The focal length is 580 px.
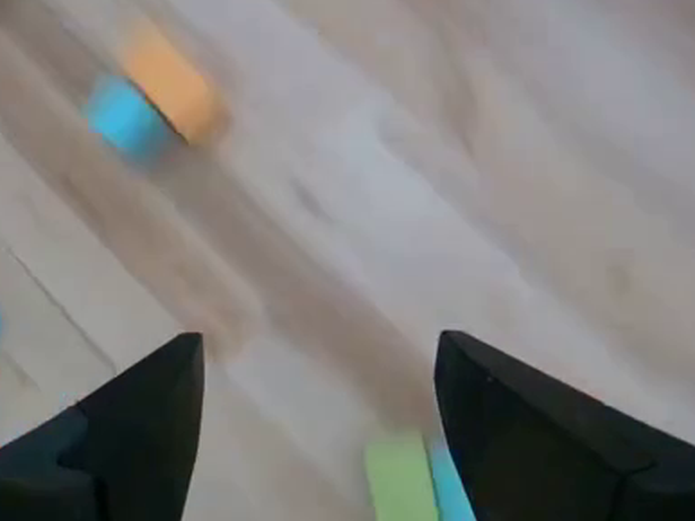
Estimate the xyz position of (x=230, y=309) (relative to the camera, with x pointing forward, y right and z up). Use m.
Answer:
(0.321, -0.066, -0.028)

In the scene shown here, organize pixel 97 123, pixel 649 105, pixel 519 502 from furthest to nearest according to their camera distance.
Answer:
pixel 649 105
pixel 97 123
pixel 519 502

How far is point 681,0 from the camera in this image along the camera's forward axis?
1.090ft

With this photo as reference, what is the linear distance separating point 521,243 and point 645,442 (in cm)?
26.1

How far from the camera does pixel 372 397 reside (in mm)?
315

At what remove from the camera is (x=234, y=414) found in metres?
0.32

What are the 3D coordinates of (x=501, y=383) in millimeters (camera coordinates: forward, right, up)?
(84, 21, -17)

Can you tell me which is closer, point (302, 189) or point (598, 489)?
point (598, 489)

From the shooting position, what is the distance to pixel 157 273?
324 mm

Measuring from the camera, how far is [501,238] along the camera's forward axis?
0.32 m

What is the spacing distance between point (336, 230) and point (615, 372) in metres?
0.16

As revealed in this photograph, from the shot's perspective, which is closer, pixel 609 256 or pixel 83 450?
pixel 83 450

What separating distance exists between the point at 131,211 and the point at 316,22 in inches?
6.06

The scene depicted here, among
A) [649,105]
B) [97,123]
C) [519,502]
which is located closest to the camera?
[519,502]

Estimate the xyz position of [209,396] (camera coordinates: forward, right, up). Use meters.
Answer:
(0.316, -0.078, -0.076)

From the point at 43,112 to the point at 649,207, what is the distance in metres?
0.35

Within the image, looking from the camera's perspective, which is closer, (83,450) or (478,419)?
(83,450)

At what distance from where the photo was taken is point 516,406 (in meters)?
0.08

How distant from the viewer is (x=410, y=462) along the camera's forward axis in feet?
0.93

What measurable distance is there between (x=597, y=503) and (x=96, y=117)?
0.31m

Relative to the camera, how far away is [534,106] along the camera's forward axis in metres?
0.33

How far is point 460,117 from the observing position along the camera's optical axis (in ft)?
1.08

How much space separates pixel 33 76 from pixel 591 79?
32.5 cm
